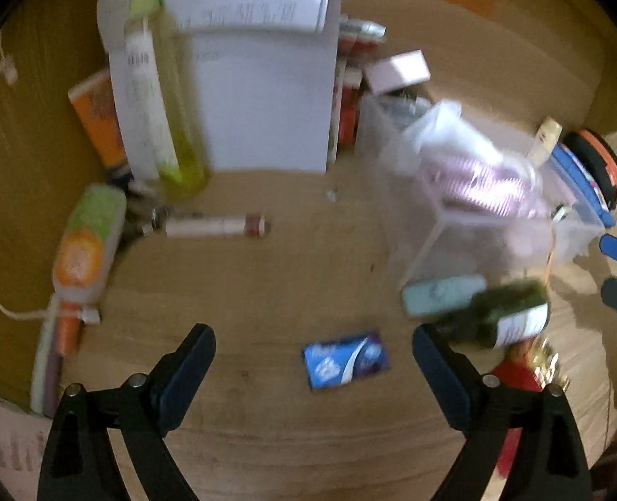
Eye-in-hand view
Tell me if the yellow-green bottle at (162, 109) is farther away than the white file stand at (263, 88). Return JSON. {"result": false}
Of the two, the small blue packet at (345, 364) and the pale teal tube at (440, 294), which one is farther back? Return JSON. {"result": "pale teal tube"}
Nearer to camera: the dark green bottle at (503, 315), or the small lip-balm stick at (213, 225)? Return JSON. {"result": "dark green bottle"}
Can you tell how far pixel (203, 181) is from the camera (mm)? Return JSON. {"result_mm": 230}
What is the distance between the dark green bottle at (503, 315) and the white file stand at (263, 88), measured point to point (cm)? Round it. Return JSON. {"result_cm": 24}
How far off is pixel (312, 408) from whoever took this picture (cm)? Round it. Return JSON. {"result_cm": 13}
